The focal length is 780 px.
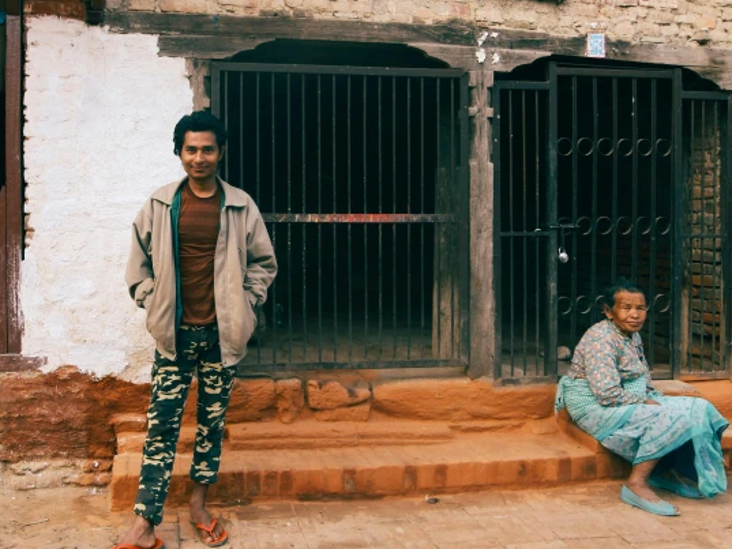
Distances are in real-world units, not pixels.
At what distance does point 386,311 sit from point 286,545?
19.1 feet

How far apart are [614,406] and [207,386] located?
2.35 meters

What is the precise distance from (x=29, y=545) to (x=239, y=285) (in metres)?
1.71

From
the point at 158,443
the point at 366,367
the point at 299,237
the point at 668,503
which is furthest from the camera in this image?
the point at 299,237

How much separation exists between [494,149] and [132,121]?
2.37 meters

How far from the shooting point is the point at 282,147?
9.64 meters

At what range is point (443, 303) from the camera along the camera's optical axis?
5.67m

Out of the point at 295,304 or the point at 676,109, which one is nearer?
the point at 676,109

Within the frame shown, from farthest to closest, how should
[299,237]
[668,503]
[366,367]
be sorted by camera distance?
[299,237]
[366,367]
[668,503]

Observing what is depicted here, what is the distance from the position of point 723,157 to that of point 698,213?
1.51 feet

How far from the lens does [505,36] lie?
5.26 m

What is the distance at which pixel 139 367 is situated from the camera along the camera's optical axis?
4861 mm

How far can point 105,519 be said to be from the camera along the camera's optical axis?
4262 millimetres

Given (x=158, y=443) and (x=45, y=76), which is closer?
(x=158, y=443)

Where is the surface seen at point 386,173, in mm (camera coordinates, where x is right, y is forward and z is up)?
(244, 9302, 1209)

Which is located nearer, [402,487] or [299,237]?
[402,487]

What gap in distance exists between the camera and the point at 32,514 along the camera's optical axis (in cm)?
441

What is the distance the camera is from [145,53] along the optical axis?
4788mm

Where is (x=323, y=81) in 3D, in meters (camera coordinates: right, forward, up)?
(-0.40, 7.32, 1.83)

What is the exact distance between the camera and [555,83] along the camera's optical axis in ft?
17.6

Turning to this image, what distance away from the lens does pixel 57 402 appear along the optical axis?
15.7ft

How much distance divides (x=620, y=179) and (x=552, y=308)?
2878 mm

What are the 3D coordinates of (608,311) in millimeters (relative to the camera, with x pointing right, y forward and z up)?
(1457, 4688, -220)
